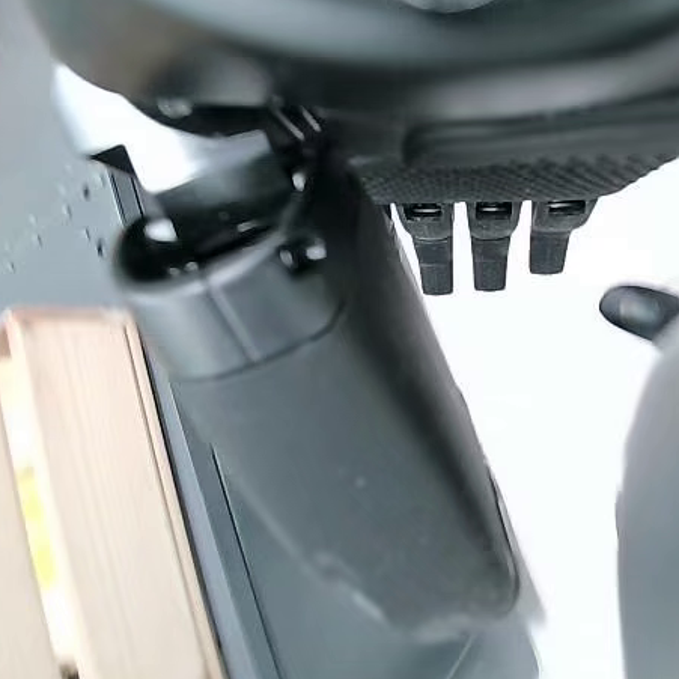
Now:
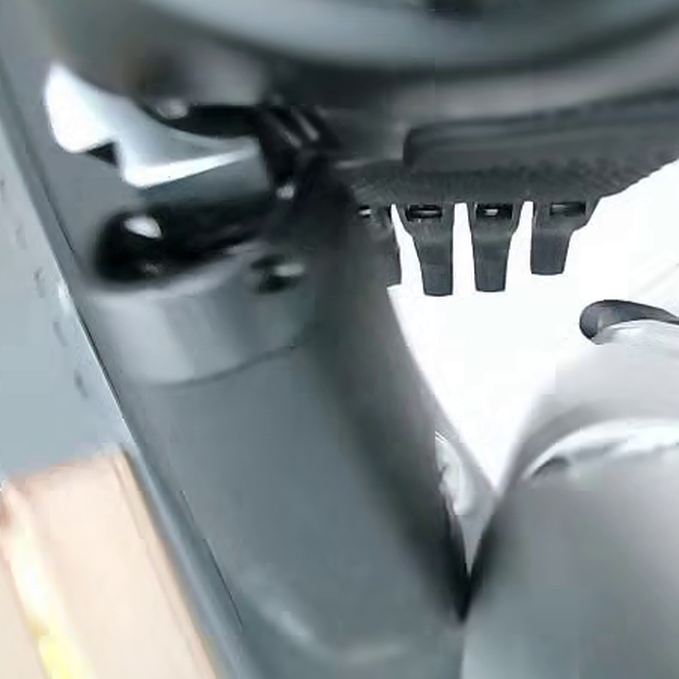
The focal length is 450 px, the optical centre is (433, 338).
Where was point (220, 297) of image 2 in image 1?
moved
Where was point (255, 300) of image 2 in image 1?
moved
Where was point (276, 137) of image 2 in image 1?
on the gripper
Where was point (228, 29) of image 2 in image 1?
on the gripper
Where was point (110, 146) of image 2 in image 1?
on the gripper
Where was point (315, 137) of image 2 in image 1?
on the gripper
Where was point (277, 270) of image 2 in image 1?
moved
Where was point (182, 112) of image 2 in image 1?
on the gripper
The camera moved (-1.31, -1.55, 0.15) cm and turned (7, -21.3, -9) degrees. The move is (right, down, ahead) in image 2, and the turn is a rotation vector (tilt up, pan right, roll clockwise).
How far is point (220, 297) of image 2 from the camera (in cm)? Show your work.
Same point in image 1: it moved, so can't triangulate
Depth by eye: about 5.8 cm
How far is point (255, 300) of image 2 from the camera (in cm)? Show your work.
Same point in image 1: it moved, so can't triangulate
Depth by eye: about 5.9 cm
